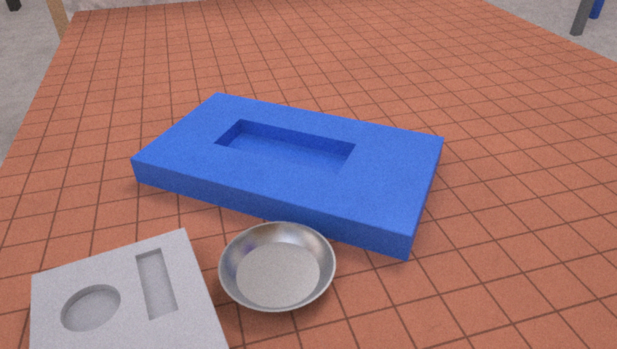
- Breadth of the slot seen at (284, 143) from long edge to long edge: 35 millimetres
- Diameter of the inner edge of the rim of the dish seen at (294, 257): 55 millimetres
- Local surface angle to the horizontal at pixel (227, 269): 48°
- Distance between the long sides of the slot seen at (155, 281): 12 millimetres
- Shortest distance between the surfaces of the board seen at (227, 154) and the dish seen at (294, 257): 5 millimetres
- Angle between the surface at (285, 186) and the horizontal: 0°
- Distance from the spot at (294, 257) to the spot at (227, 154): 86 millimetres
